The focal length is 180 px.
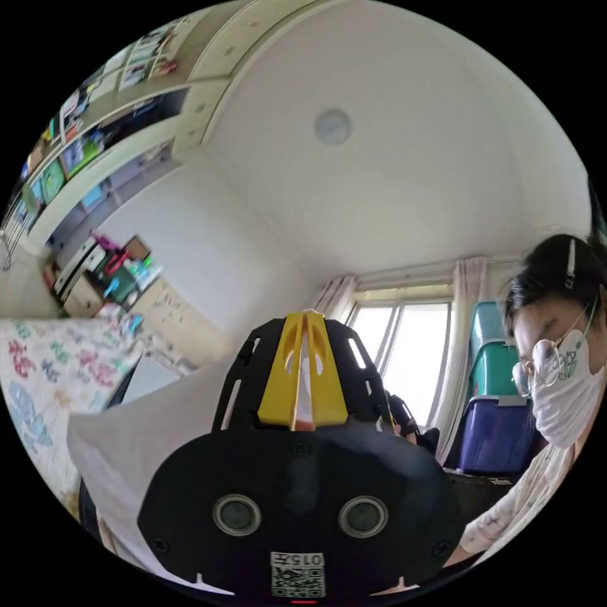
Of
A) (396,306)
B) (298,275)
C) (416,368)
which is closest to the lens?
(416,368)

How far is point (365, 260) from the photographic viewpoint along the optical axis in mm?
3362

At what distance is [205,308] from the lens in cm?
280.8

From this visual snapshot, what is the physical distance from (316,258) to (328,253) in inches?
14.63

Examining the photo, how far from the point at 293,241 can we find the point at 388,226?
2078 millimetres

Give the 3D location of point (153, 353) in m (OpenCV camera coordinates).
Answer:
(-1.791, 0.526, 1.615)

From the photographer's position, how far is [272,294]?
12.157 feet

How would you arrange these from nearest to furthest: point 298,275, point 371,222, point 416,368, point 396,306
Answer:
point 416,368, point 371,222, point 396,306, point 298,275

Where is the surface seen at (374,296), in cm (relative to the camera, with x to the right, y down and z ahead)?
(143.7, -27.3, 352.7)

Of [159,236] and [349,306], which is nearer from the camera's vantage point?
[159,236]

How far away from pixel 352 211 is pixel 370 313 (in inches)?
78.67

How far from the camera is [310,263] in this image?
13.778 feet

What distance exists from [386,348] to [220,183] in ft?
14.940

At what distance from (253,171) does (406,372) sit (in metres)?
4.335

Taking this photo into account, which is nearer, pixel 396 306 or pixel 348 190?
pixel 348 190

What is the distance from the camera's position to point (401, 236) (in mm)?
2575

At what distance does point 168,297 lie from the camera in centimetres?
234.9

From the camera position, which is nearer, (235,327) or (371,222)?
(371,222)

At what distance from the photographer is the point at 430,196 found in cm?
181.0

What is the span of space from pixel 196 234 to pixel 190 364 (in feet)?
7.434

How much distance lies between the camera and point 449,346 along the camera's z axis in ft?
6.283

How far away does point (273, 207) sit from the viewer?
10.747 feet

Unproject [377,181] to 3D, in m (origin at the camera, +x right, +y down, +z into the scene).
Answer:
(1.057, -1.846, 2.058)
